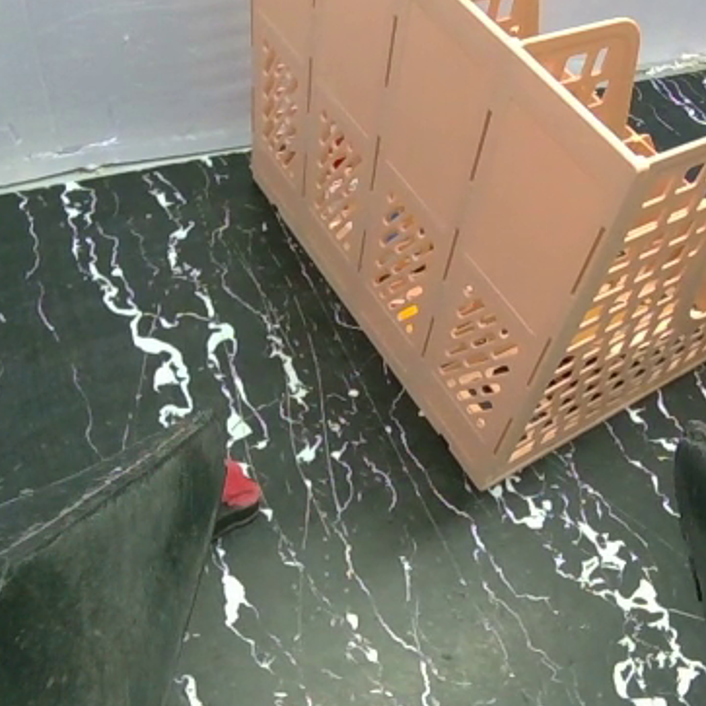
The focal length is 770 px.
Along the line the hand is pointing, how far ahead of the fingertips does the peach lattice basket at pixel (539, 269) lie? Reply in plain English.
Estimated 172mm.
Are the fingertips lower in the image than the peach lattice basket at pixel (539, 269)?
Yes.
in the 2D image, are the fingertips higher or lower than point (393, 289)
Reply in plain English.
The fingertips are lower in the 2D image.
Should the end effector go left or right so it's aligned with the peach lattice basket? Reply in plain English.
Right!
